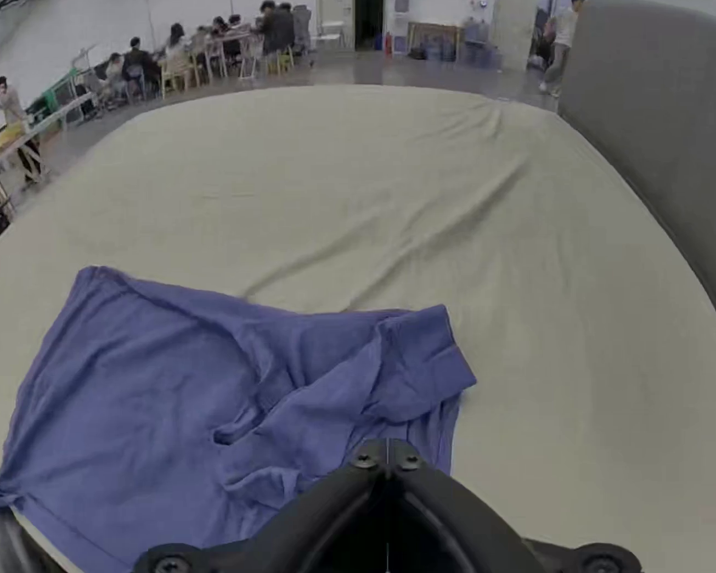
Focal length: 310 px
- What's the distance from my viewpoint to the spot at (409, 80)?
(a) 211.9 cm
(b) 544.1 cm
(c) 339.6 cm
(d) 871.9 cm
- (c)
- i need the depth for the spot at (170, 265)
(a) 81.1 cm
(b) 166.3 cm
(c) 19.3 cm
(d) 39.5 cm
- (d)
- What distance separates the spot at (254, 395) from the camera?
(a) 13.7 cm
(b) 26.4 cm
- (b)
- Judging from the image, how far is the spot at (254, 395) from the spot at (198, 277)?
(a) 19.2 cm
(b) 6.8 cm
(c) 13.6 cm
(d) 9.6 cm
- (a)
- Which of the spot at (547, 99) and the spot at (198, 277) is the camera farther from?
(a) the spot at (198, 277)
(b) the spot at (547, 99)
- (b)
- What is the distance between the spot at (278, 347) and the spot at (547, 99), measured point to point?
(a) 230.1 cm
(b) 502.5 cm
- (b)
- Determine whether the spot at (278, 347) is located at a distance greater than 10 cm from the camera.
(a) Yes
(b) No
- (a)
